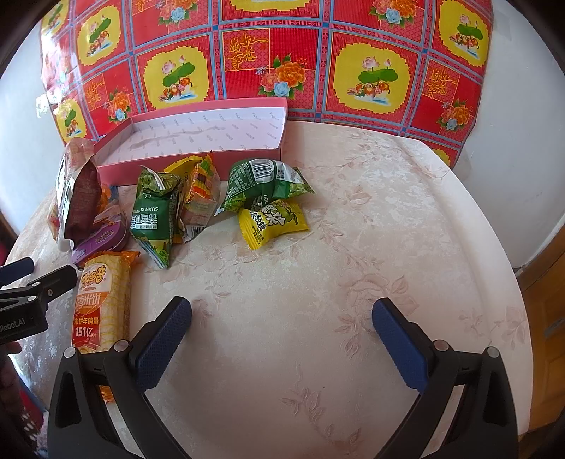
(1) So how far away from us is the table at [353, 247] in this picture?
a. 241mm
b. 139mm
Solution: b
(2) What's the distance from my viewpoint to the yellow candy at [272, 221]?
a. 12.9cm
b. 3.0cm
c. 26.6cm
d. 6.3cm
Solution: a
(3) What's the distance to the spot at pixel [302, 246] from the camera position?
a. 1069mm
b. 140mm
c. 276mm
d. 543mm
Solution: b
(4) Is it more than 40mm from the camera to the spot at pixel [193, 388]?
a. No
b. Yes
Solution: b
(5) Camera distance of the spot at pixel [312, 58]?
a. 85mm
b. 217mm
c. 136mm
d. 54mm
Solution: b
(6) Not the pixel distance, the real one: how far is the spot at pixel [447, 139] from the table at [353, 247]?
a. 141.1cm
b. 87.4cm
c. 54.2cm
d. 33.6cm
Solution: d
